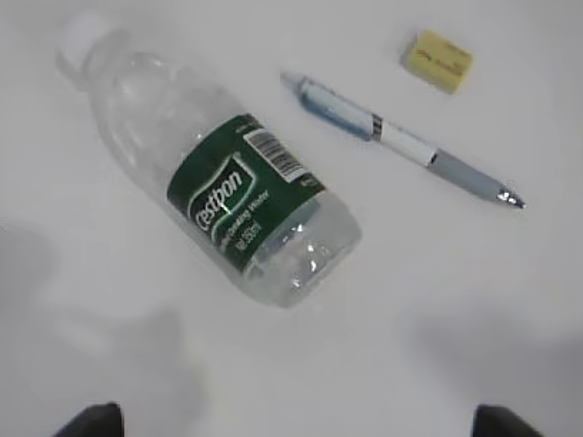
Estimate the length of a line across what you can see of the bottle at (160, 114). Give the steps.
Physical size: about 18.5 cm
Opposite edges: (70, 24), (323, 277)
Size in pixels = sqrt((323 - 70)^2 + (277 - 24)^2) = 358 px
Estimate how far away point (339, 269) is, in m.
0.363
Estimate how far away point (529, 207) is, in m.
0.378
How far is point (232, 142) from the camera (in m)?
0.318
